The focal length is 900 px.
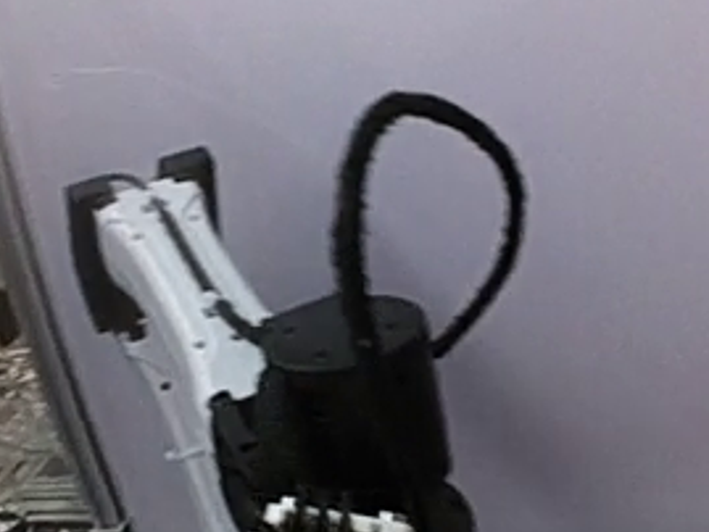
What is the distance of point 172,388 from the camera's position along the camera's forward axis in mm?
554

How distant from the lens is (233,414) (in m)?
0.38

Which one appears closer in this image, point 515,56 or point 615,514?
point 515,56

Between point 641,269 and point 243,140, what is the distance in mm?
329

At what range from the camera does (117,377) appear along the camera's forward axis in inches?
31.75

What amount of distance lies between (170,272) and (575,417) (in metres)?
0.41

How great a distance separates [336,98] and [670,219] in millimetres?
273

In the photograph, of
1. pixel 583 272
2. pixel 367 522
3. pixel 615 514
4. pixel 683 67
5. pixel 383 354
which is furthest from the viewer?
pixel 615 514

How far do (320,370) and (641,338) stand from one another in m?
0.48

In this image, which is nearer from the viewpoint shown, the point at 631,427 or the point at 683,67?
the point at 683,67

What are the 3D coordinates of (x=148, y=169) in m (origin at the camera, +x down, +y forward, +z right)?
(-0.079, 0.722, -0.170)

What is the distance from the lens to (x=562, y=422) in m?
0.73

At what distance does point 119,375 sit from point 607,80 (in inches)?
19.58

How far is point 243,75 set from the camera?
67.9 centimetres

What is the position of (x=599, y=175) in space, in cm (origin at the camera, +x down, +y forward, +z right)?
(-7.0, 65.8, 18.4)

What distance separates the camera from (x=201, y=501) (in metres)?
0.56

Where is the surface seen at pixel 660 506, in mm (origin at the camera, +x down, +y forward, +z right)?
(217, 747, 270)

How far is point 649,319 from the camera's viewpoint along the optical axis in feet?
2.26

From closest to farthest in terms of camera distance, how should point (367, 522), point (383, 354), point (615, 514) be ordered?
1. point (367, 522)
2. point (383, 354)
3. point (615, 514)

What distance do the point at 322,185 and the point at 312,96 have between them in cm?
7.1

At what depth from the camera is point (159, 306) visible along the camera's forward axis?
1.460 feet

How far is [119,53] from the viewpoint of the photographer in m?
0.69

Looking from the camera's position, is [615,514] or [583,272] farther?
[615,514]
